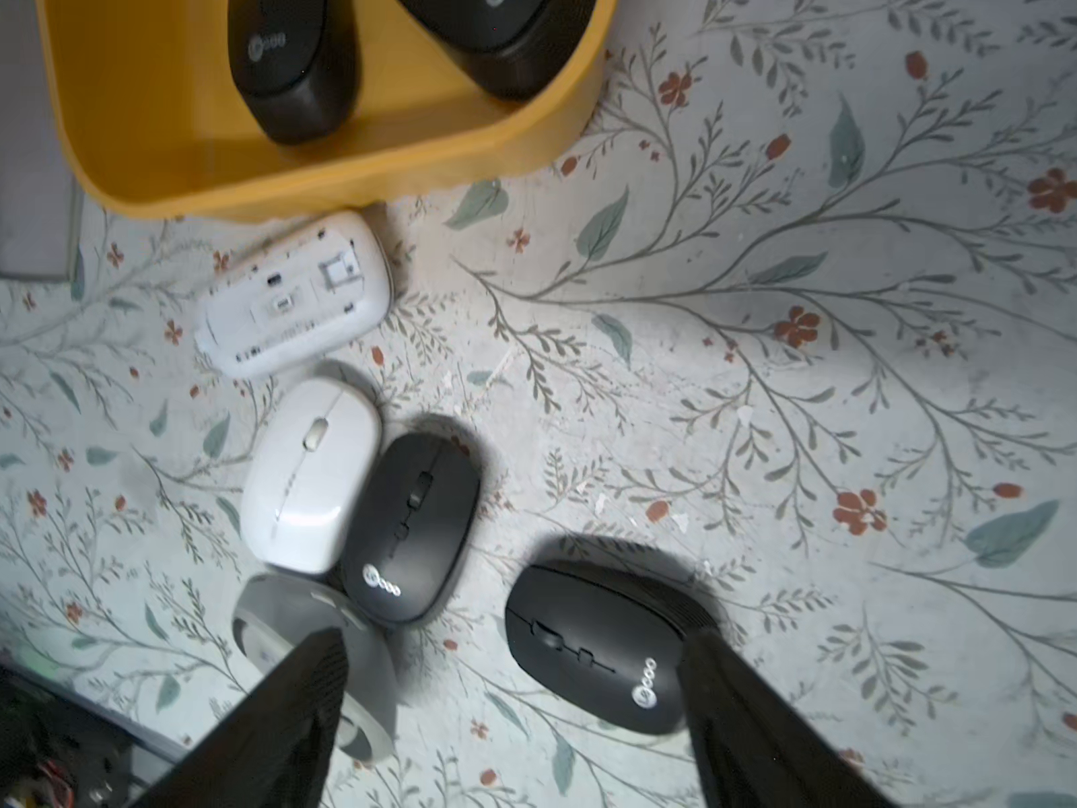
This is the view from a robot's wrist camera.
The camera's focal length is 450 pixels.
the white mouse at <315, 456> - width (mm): 58
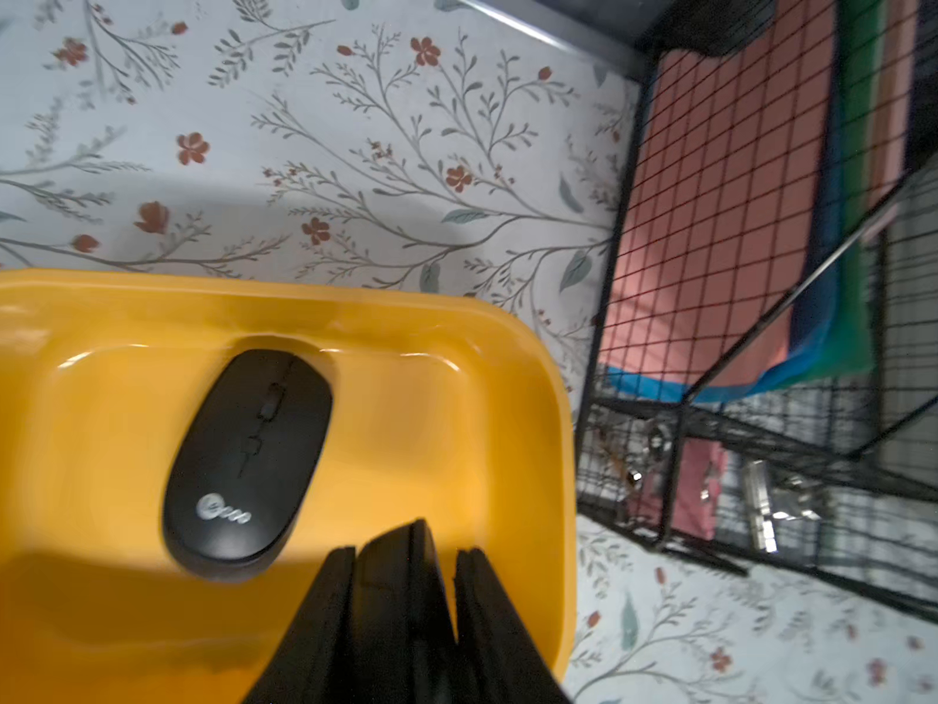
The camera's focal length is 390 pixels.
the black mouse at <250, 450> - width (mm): 56
